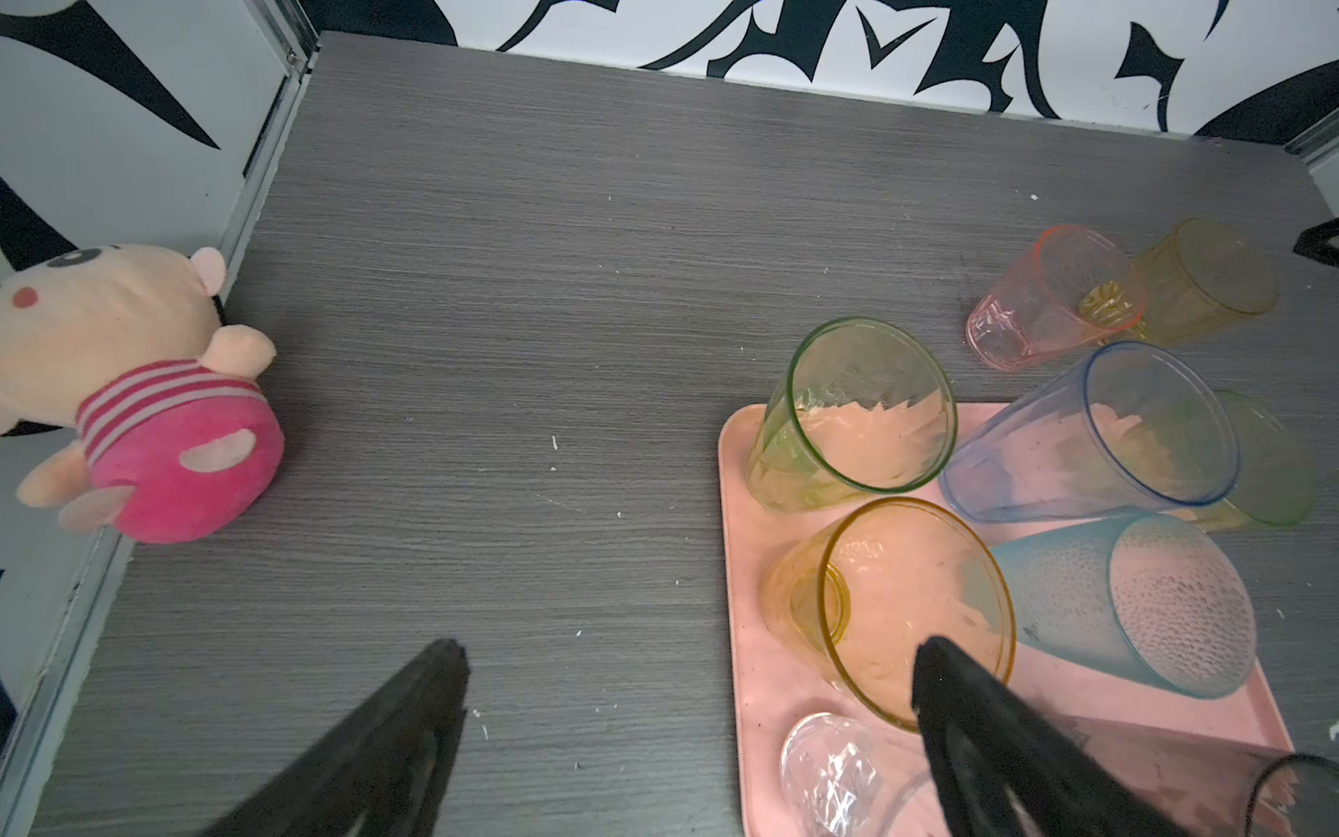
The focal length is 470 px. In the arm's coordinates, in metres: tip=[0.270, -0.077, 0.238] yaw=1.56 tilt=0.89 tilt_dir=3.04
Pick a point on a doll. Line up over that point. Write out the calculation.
Doll: at (145, 398)
Spot straight below the gripper: (638, 640)
Error right in the picture: about -0.266 m
Error up in the picture: about 0.111 m
Picture right, in the arm's axes = (cos(yaw), sin(yaw)) = (cos(1.56), sin(1.56)) = (0.011, 1.000)
Picture up, in the arm's axes = (-sin(yaw), cos(yaw)) = (-1.000, 0.011)
Move = error right * picture right + error up * picture up = -0.266 * (0.011, 1.000) + 0.111 * (-1.000, 0.011) = (-0.114, -0.265) m
Goal = tip + move = (0.270, -0.077) + (-0.114, -0.265) = (0.156, -0.342) m
Distance to move = sqrt((-0.114)^2 + (-0.265)^2) = 0.288 m
Already lined up (within 0.02 m)? 0.288 >= 0.02, so no
